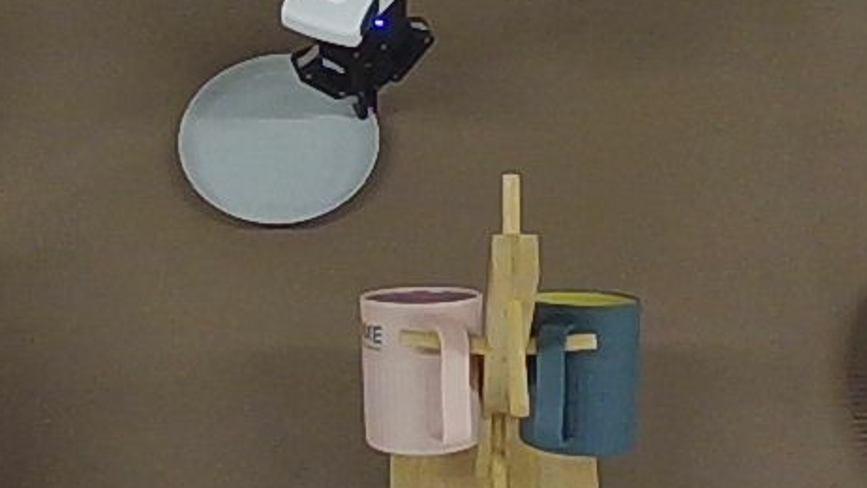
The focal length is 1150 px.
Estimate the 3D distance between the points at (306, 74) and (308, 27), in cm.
11.8
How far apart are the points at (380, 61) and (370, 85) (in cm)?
4.4
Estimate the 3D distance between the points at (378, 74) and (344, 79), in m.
0.034
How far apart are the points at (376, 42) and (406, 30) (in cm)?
5.5
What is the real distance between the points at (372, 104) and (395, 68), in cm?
4.6
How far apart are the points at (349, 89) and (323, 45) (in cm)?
7.3
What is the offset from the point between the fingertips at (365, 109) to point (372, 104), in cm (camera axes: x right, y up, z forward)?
0.8, 0.5, -2.1
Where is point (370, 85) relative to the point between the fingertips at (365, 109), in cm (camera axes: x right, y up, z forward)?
0.7, 2.2, -3.5
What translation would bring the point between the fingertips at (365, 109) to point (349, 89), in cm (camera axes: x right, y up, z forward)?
-1.1, 1.8, -4.4
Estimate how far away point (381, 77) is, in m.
1.044
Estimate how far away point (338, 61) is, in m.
1.003
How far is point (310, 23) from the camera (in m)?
0.882
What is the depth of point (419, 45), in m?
1.033
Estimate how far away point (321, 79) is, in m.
1.011
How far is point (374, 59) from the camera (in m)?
1.016
